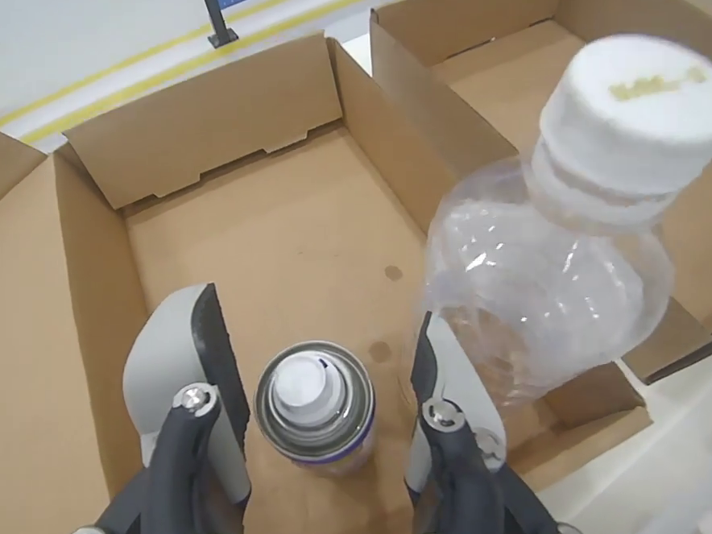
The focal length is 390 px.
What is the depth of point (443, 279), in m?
0.11
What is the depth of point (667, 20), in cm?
27.4
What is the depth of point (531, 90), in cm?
32.1
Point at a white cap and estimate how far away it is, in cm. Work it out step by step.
Position in the image: (308, 392)
Edges: (295, 354), (319, 425)
Size in the image = √((319 − 295)² + (425 − 354)²) = 75 px
Actual size ≈ 2.4 cm
Distance = focal length × actual size / size in the image = 390 × 2.4 / 75 = 12.5 cm
